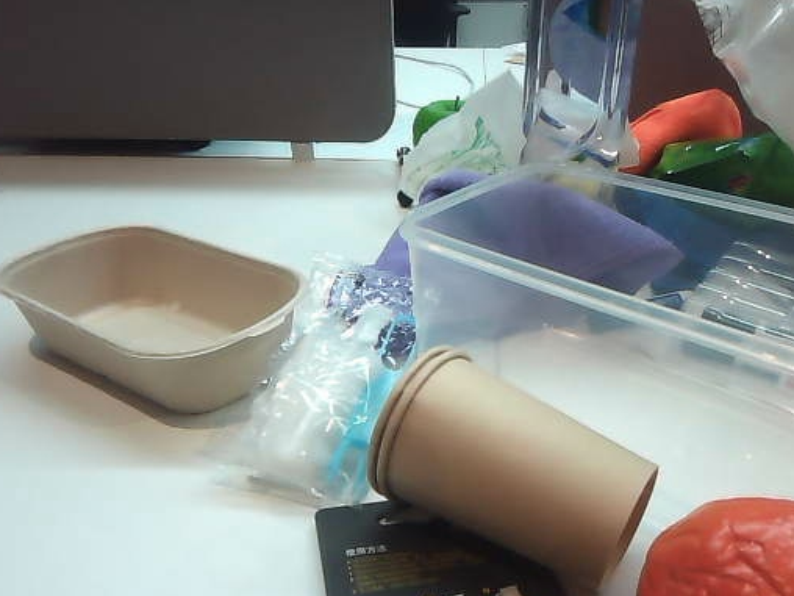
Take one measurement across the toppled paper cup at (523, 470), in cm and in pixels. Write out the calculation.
True size ≈ 5.9 cm
Edges: (487, 538), (557, 410)
Size in the image = √((557 - 487)² + (538 - 410)²) = 146 px
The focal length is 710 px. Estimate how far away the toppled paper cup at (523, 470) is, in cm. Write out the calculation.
Depth = focal length × true size / size in the image = 710 × 5.9 / 146 = 28.7 cm
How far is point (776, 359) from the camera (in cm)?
23.6
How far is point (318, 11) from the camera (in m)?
0.67
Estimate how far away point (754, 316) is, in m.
0.42
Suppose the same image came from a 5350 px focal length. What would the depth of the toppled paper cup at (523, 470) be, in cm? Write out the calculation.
Depth = focal length × true size / size in the image = 5350 × 5.9 / 146 = 216.2 cm
